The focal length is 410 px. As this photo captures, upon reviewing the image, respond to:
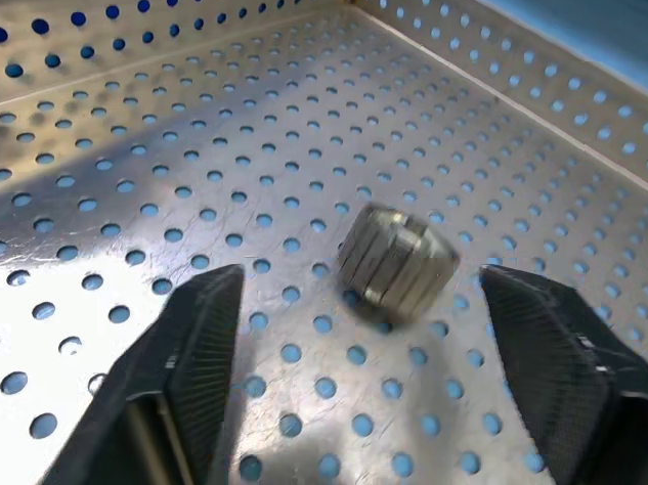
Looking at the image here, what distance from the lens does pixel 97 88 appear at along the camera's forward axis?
178mm

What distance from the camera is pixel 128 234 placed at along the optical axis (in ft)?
0.452

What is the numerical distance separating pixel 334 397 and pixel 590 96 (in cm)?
22.3

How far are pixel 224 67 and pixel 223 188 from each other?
86mm

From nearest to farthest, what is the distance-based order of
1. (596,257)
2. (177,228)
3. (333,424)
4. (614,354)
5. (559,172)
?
1. (614,354)
2. (333,424)
3. (177,228)
4. (596,257)
5. (559,172)

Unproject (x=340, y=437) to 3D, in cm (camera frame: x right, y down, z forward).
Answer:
(0.5, 5.5, 11.3)

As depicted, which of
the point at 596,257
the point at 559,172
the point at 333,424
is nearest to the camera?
the point at 333,424

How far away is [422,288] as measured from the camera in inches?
4.93

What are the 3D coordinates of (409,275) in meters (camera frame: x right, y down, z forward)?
(0.026, 0.010, 0.123)

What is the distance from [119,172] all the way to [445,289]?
13.2 centimetres

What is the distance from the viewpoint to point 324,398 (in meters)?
0.119

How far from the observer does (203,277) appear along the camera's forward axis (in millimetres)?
93

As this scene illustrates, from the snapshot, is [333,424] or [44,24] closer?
[333,424]

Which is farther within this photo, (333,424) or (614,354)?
(333,424)

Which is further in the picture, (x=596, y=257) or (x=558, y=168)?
(x=558, y=168)

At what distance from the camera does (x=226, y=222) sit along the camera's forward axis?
149mm

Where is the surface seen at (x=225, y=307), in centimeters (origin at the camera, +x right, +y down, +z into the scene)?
(-2.2, 1.5, 8.9)

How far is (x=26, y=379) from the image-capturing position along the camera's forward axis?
4.12 inches

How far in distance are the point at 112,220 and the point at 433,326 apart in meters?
0.119

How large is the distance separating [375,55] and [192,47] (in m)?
0.108

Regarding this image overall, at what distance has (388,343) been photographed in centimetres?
13.4

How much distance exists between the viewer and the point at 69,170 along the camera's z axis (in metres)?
0.148

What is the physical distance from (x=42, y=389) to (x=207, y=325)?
0.213 feet
